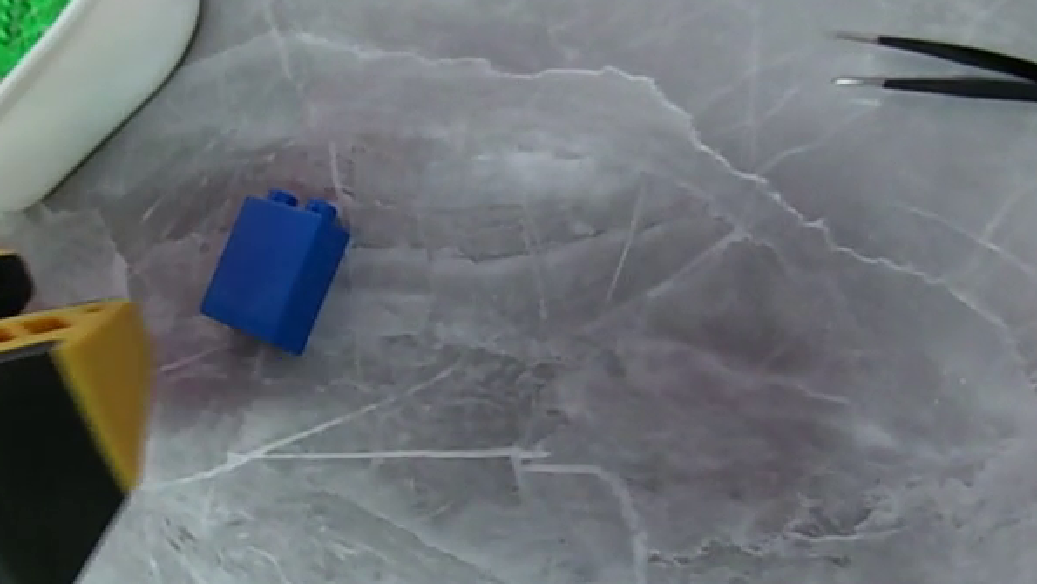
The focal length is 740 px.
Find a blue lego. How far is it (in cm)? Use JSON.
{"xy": [283, 250], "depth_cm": 20.4}
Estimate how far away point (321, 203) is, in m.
0.207
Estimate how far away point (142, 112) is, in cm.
27.5
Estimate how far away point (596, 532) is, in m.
0.165
